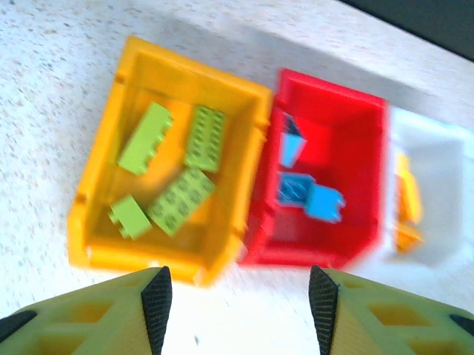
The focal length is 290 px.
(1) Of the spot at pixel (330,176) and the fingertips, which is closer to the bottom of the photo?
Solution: the fingertips
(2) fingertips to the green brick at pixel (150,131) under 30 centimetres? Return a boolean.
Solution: true
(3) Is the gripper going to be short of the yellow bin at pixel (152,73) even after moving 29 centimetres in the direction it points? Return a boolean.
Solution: false
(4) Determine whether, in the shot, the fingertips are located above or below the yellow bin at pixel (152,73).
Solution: below
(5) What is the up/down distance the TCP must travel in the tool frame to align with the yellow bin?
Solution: up 4.1 centimetres
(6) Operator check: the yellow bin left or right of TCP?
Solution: left
